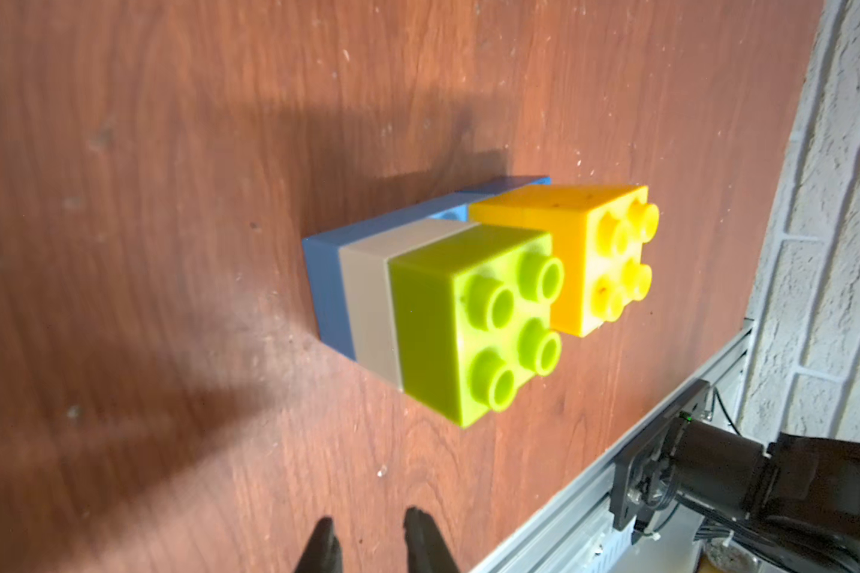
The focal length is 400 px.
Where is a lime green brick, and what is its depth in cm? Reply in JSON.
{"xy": [477, 286], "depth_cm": 8.0}
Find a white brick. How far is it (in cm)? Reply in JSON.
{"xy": [852, 241], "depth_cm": 45.3}
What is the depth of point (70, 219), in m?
0.081
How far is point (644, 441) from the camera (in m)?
0.320
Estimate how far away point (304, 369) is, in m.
0.123
